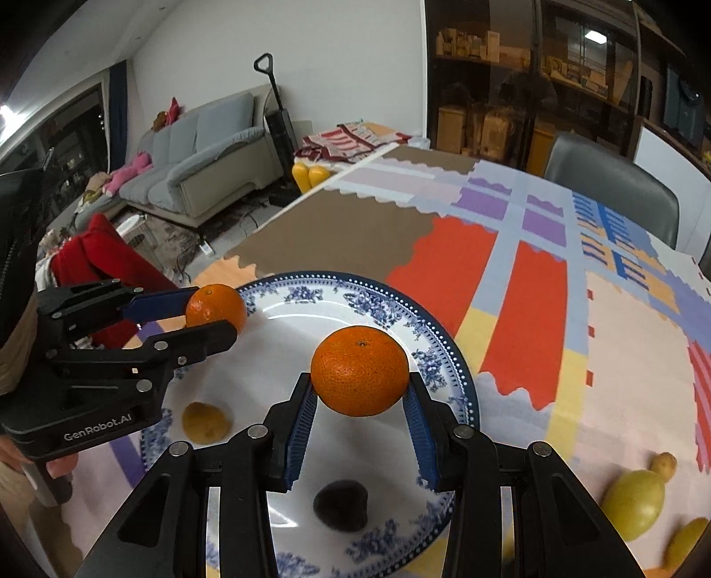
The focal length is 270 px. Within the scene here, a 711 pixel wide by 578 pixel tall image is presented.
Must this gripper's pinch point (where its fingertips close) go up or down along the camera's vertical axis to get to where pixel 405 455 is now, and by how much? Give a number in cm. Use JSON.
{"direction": "down", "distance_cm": 4.2}

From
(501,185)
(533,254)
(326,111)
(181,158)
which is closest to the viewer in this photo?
(533,254)

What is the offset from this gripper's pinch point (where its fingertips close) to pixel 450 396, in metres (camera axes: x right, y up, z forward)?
(0.050, -0.015, 0.015)

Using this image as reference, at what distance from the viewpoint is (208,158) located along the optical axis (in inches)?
49.69

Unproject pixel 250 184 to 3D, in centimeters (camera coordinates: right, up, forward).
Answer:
(-77.5, 86.6, 169.4)

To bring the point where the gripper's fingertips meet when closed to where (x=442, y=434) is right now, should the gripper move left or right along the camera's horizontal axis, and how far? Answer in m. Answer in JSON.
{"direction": "right", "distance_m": 0.023}

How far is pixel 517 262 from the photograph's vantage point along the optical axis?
0.231m

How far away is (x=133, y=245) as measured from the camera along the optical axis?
0.962 m

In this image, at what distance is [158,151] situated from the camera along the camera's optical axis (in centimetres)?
214.7

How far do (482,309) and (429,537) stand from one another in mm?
162

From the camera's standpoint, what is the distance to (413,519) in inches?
4.00

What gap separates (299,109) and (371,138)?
29.70 inches

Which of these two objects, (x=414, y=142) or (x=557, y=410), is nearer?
(x=557, y=410)

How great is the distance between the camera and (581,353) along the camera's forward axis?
0.528 ft

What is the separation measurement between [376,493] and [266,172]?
207.5cm

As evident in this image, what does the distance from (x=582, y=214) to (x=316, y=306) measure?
41.5 cm

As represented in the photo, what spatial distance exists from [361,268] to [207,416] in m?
0.168

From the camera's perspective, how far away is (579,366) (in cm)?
15.4

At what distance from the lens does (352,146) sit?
3.691 feet

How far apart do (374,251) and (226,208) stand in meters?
2.095

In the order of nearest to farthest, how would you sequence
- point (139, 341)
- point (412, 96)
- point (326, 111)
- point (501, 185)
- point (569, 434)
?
point (569, 434) → point (139, 341) → point (501, 185) → point (412, 96) → point (326, 111)

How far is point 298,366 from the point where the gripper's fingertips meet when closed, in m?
0.059

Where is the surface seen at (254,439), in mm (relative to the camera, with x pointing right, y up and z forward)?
(-30, -38, 68)

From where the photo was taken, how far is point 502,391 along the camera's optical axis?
0.501 ft

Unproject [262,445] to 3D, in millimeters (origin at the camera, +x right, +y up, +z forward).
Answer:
(-28, -39, 67)

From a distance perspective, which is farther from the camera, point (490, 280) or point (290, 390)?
point (490, 280)

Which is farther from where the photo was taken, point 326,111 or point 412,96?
point 326,111
